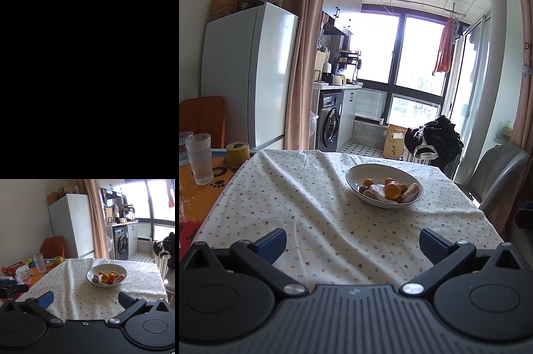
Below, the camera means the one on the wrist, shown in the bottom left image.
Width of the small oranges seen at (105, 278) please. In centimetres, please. 3.8cm
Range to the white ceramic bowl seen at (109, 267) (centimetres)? 57.2cm
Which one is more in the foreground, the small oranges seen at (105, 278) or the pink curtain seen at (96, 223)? the small oranges
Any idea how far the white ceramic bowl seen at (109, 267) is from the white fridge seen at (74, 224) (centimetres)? 85.0cm
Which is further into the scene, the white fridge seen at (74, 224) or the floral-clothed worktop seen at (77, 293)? the white fridge
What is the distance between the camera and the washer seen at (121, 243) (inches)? 78.1in
